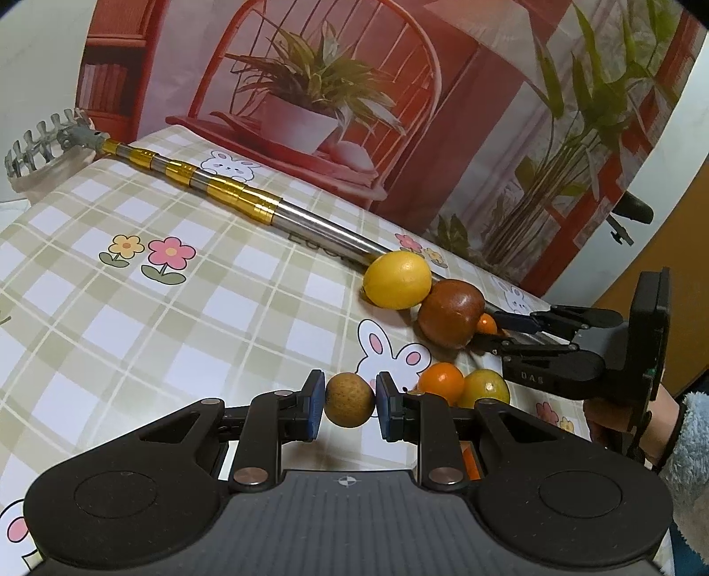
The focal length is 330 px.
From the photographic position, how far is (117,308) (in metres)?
0.18

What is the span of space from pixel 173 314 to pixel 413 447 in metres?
0.19

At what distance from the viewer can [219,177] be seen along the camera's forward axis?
30.3 cm

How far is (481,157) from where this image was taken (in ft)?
1.83

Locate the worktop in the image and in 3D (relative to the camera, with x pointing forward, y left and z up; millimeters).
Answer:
(133,310), at (189, 144, -8)

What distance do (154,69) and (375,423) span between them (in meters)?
0.69

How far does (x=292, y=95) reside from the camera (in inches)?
19.52

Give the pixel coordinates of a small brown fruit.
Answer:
[349,400]

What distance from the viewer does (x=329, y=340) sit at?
0.25 metres

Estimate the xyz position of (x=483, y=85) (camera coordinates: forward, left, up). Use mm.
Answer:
(459, -244, 380)

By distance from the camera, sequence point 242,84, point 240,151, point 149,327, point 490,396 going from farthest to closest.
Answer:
1. point 240,151
2. point 242,84
3. point 490,396
4. point 149,327

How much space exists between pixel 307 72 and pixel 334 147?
0.501 feet

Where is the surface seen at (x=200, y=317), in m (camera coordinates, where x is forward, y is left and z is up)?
(0.212, 0.101, -0.013)

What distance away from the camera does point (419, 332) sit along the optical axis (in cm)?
30.5

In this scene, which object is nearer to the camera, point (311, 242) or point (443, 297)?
point (443, 297)

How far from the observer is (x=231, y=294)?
23.9 centimetres

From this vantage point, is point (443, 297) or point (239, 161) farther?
point (239, 161)

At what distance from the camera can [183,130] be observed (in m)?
0.41

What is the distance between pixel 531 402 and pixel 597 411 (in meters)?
0.12
